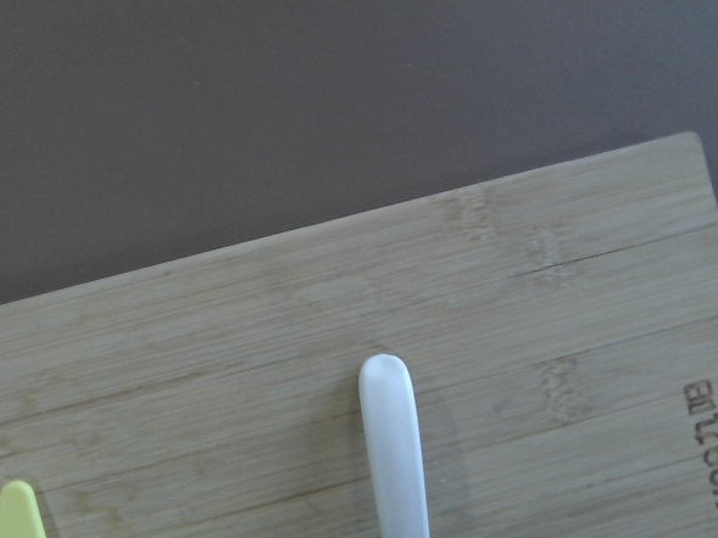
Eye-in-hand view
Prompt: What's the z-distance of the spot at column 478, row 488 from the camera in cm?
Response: I'd say 19.2 centimeters.

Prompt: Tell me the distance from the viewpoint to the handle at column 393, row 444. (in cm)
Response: It's 17.6 centimeters away.

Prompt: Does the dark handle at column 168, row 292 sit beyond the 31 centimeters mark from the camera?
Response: This photo doesn't show any dark handle.

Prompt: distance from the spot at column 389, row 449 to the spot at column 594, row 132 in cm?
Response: Best guess: 13.6 centimeters.

